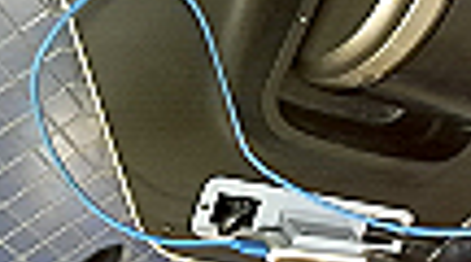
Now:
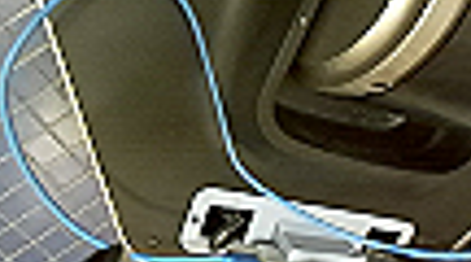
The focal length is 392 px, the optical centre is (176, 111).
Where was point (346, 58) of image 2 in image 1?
[340, 53]
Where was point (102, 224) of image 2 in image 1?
[112, 224]
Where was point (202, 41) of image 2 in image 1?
[211, 38]
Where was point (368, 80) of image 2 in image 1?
[362, 72]
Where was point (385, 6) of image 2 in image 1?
[377, 4]
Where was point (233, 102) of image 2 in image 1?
[240, 96]
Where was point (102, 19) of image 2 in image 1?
[120, 20]
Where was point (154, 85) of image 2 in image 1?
[167, 80]
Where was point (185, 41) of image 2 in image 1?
[194, 38]
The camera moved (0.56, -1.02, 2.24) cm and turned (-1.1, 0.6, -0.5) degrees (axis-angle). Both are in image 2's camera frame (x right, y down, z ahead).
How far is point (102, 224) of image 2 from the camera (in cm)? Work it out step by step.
Match in image 1: (112, 224)
Lens distortion: small
Corrected for the turn = (112, 224) rotated by (1.1, -0.6, 0.5) degrees = (107, 216)
Shift in y = 216 - 224 = -8 px, too small to triangulate
Estimated depth ≈ 71.6 cm
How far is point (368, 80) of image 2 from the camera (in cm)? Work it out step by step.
Match in image 1: (362, 72)
Lens distortion: small
Corrected for the turn = (362, 72) rotated by (1.1, -0.6, 0.5) degrees = (358, 66)
Shift in y = 66 - 80 = -14 px
Pixels from centre = 66 - 111 = -45 px
Depth = (focal length · move down - pixels from centre · move ahead) / shift = (392 · (-1.02) - (-45) · 2.24) / (-14) = (-399.84 - (-100.8)) / (-14) = -299.04 / (-14) = 21.4 cm
